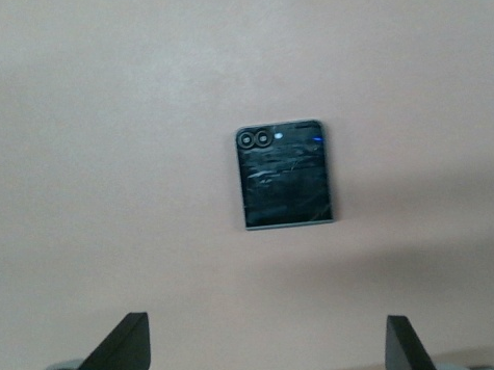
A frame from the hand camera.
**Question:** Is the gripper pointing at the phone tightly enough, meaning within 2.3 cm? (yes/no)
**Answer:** no

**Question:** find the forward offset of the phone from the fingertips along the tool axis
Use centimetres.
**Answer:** 16.3 cm

